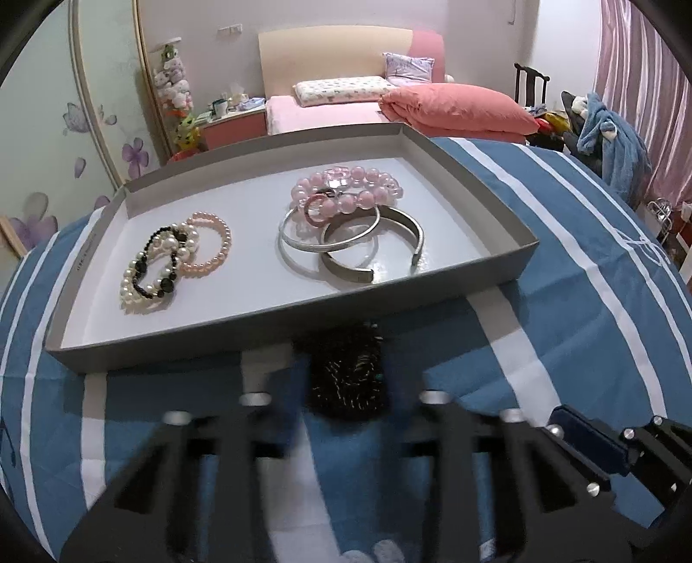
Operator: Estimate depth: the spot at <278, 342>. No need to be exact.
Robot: Approximately 13 cm.
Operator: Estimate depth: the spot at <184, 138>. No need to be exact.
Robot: Approximately 146 cm.
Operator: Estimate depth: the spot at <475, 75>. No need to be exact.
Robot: Approximately 173 cm.
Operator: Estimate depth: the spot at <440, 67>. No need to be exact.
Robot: Approximately 159 cm.
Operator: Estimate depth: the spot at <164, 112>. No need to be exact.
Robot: Approximately 131 cm.
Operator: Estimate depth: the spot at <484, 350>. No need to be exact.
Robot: Approximately 13 cm.
